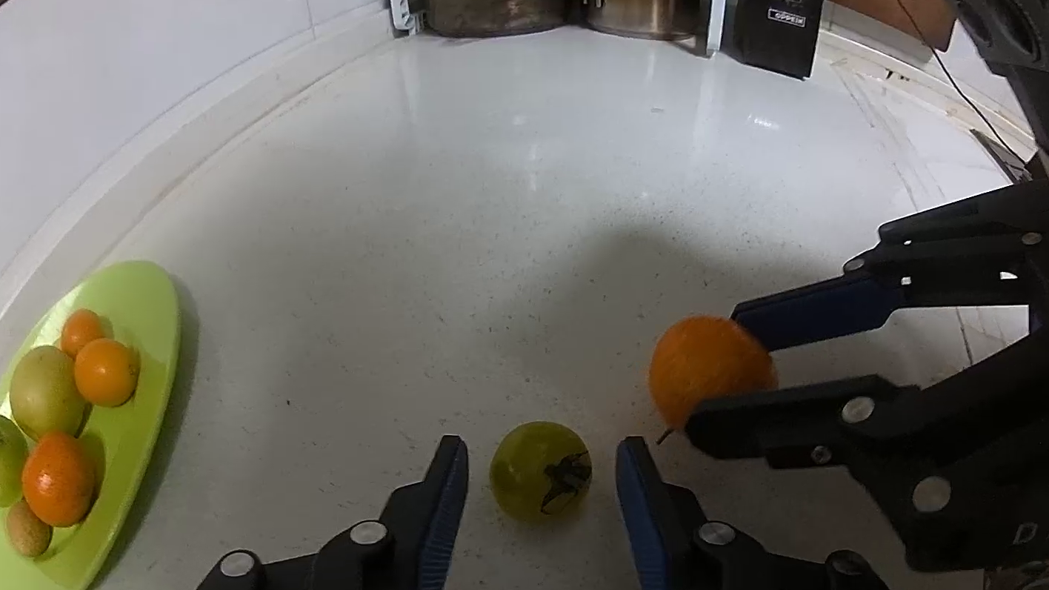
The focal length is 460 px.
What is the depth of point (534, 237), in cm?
21.5
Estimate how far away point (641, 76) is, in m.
0.362
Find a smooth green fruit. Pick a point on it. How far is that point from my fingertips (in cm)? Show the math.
Where the fingertips would meet: pixel (540, 450), depth ~ 13.1 cm
Smooth green fruit: pixel (540, 471), depth ~ 11.5 cm
Forward = object depth - fingertip depth = 11.5 - 13.1 = -1.6 cm
Right of the fingertips ~ 0.0 cm
Down from the fingertips ~ 0.1 cm
Total distance = sqrt(forward**2 + right**2 + down**2) = sqrt((-1.6)**2 + 0.0**2 + 0.1**2) = 1.6 cm
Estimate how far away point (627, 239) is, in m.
0.213
